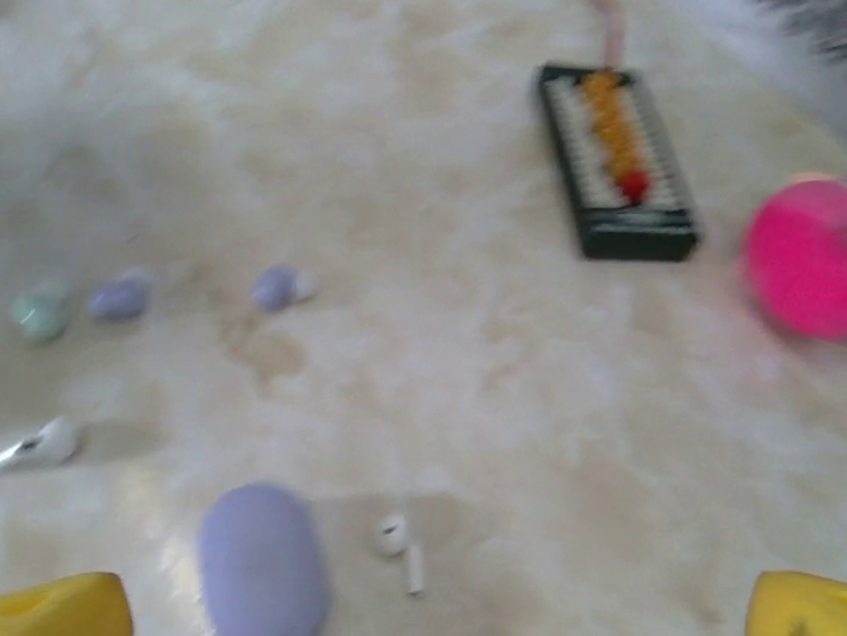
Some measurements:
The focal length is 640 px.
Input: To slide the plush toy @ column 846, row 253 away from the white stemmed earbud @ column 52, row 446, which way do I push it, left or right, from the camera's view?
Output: right
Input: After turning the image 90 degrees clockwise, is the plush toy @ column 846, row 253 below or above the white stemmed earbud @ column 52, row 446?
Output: below
